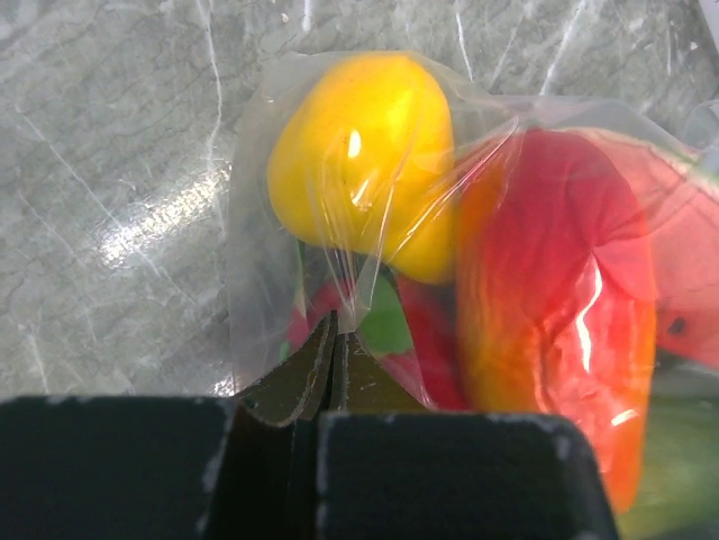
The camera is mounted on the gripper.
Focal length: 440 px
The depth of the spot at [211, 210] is 20 centimetres.
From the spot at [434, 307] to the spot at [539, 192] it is 5 centimetres.
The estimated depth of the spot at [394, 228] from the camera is 15 centimetres.
